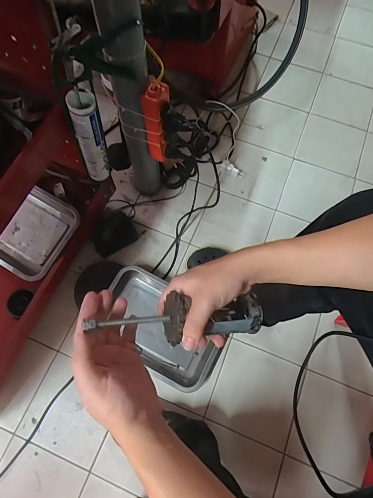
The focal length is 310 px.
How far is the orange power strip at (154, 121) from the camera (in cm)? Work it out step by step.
Endpoints: (161, 81), (155, 160)
Actual size ≈ 17.3 cm
Size in pixels = √((161 − 155)² + (160 − 81)²) = 79 px
Depth = focal length × actual size / size in pixels = 310 × 17.3 / 79 = 67.9 cm
